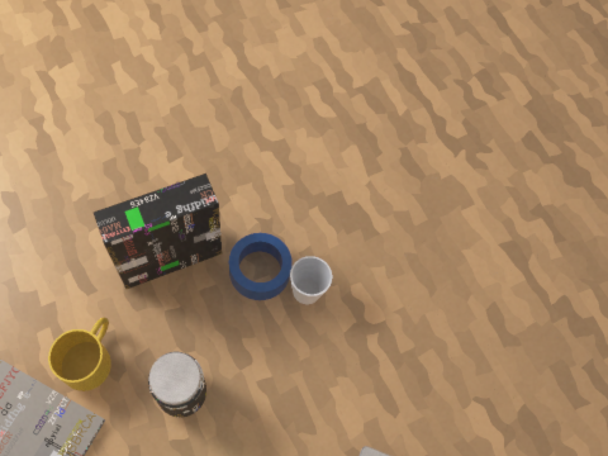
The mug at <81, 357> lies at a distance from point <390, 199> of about 62.8 cm.
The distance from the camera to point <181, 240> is 106.4 cm.
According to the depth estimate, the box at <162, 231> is 100.4 cm from the camera.
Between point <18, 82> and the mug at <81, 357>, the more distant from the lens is point <18, 82>.
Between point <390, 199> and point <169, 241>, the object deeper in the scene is point <390, 199>.
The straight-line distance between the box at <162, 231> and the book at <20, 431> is 39.6 cm.
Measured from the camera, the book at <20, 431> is 102.9 cm away.
